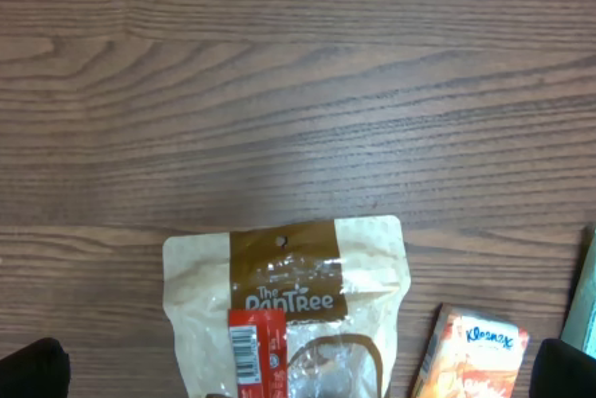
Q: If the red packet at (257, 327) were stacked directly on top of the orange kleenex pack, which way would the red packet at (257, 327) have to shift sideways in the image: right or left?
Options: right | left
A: right
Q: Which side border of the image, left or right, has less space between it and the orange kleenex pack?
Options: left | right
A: right
